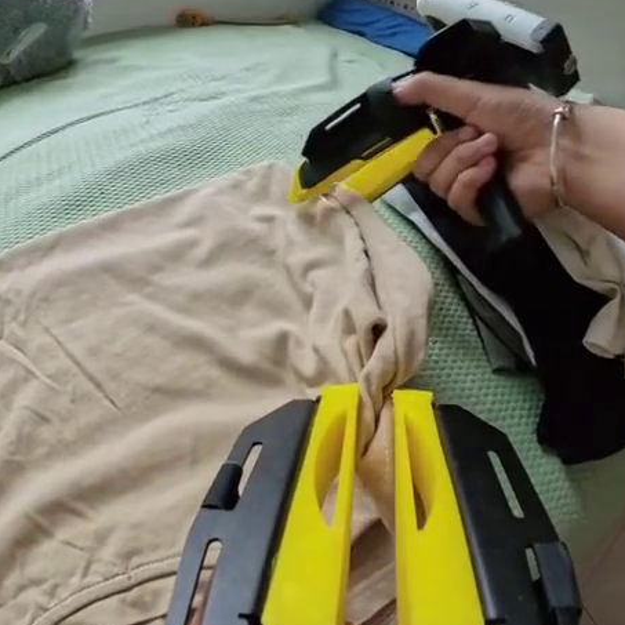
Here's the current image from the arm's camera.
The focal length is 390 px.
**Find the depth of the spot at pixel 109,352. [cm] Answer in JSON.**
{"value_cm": 23.4}

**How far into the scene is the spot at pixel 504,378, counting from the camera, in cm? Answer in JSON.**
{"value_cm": 25.7}

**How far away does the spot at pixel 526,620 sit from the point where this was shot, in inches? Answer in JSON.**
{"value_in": 1.8}

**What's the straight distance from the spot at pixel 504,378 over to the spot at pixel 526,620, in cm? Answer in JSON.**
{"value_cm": 23.5}

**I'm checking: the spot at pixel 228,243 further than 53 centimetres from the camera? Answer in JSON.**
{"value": false}

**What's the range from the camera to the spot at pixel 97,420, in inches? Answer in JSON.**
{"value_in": 8.0}

